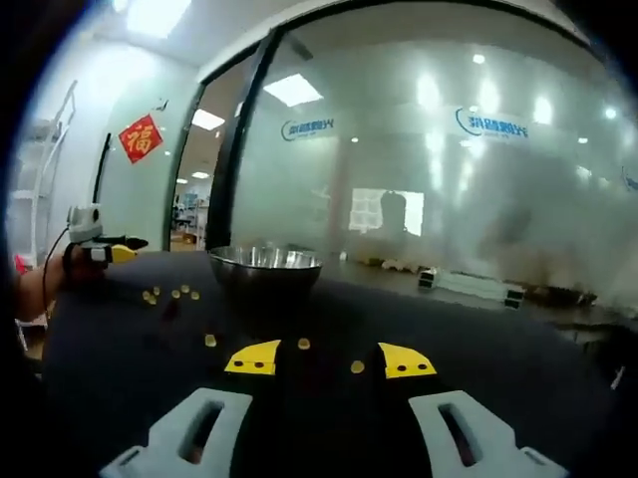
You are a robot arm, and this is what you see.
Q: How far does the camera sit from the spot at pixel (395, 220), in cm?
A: Approximately 59.5 centimetres.
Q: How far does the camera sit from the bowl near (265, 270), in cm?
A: Approximately 26.7 centimetres.
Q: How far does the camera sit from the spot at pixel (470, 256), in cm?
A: Approximately 49.6 centimetres.
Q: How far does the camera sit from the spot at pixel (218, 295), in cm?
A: Approximately 35.2 centimetres.
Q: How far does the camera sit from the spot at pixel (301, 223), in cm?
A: Approximately 74.2 centimetres.
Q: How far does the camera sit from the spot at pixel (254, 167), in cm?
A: Approximately 85.6 centimetres.
